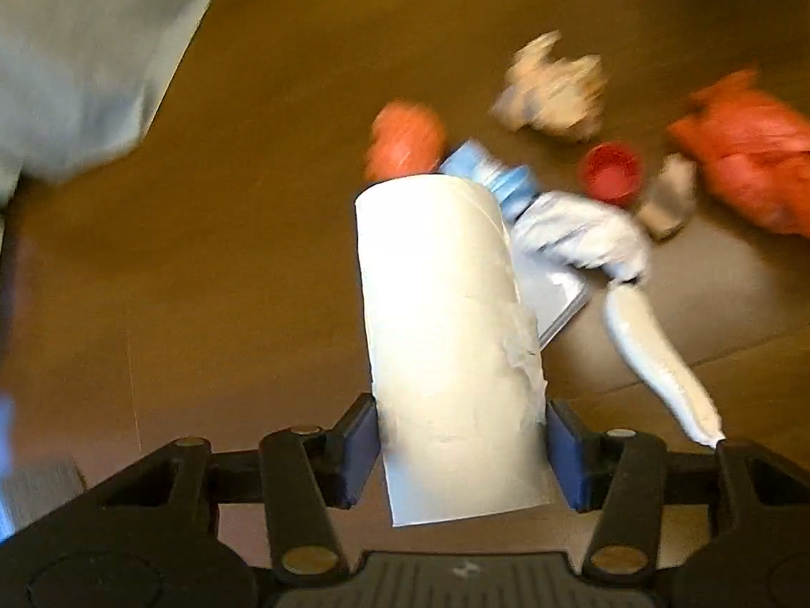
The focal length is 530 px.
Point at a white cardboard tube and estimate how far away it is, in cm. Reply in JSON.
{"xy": [450, 330], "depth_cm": 13.5}
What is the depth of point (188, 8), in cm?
46.2
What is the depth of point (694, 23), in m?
0.322
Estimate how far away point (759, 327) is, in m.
0.276
